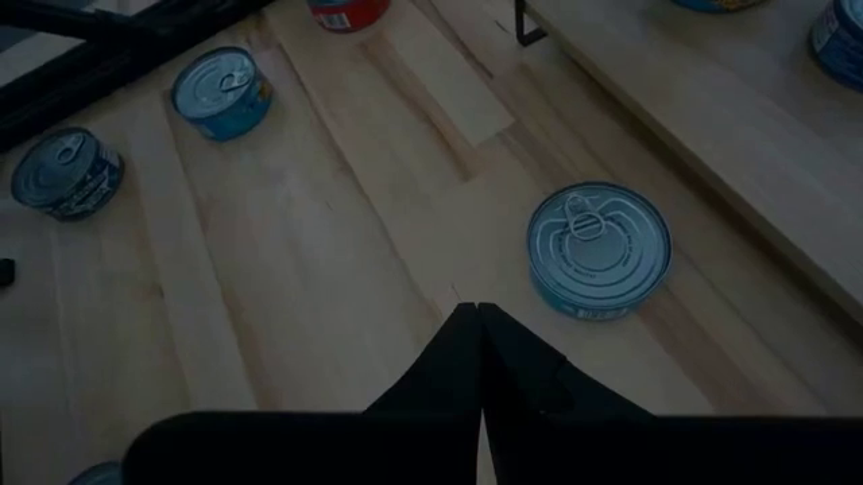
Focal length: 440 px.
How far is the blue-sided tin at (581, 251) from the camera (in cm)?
25.6
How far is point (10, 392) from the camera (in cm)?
34.7
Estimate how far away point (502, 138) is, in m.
0.352
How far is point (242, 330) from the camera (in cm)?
32.8
